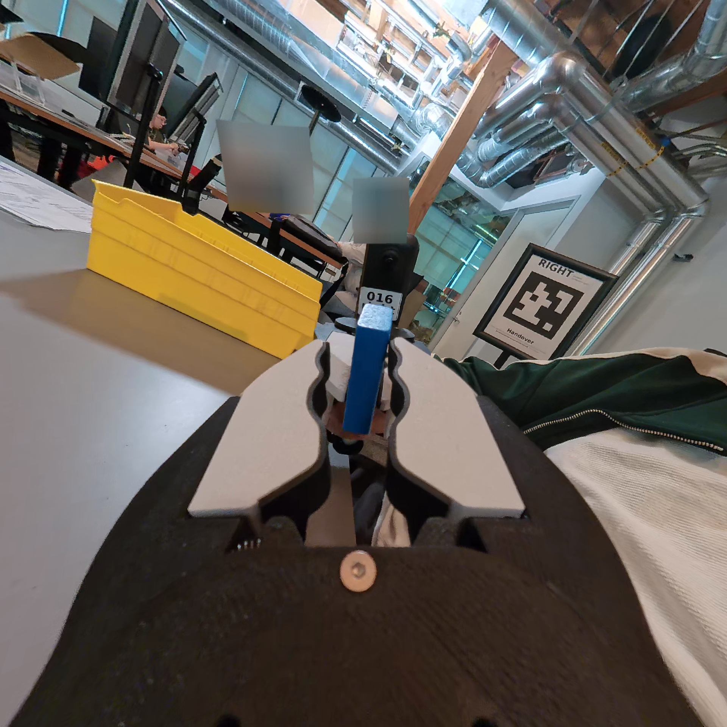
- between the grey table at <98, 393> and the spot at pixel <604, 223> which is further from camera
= spot at pixel <604, 223>
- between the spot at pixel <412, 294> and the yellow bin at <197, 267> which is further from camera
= spot at pixel <412, 294>
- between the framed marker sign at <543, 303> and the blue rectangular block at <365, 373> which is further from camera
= framed marker sign
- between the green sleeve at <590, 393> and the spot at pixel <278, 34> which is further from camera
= spot at pixel <278, 34>
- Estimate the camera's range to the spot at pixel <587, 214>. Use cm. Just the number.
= 270.4
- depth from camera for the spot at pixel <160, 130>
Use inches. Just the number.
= 122.6
